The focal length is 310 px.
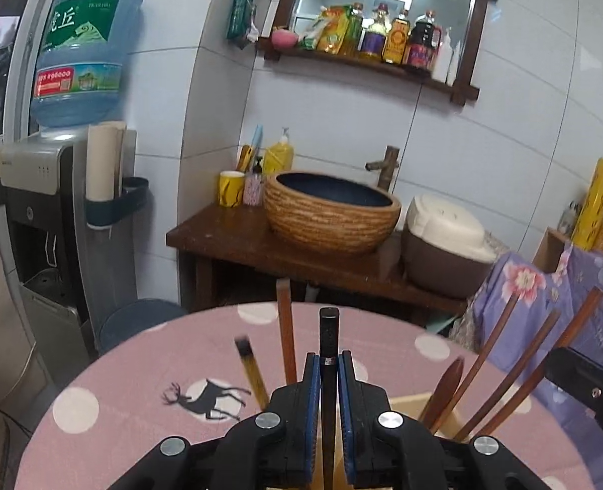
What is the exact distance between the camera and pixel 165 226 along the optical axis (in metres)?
0.816

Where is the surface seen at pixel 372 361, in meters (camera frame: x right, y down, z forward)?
(0.109, 0.180, 0.445)

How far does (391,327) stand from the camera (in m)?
0.531

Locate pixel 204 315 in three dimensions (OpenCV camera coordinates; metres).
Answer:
(-0.161, 0.112, 0.479)

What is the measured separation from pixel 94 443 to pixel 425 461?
1.179 ft

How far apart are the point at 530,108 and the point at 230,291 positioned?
4.117 ft

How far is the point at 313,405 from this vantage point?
3.25 inches

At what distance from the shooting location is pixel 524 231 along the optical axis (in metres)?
1.013

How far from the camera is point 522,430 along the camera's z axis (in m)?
0.318

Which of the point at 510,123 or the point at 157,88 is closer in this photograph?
the point at 157,88

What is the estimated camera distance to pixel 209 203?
97.6 cm

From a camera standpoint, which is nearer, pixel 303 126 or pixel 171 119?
pixel 171 119

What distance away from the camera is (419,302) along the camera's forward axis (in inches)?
27.18

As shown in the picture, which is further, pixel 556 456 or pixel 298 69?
pixel 298 69

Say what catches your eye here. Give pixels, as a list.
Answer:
- black chopstick [328,336]

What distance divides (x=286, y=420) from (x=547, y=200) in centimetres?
133.8

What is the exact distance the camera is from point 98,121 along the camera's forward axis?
613 millimetres

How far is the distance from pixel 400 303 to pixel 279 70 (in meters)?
0.878
